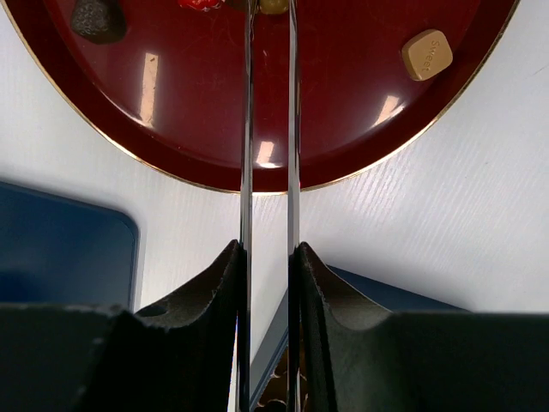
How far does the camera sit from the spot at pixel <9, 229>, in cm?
29.2 cm.
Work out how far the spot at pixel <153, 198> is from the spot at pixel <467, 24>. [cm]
25.3 cm.
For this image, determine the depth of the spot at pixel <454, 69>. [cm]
20.9 cm.
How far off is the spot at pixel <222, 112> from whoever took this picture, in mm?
237 mm.
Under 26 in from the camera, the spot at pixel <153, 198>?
Yes.
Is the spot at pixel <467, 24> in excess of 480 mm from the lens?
No.
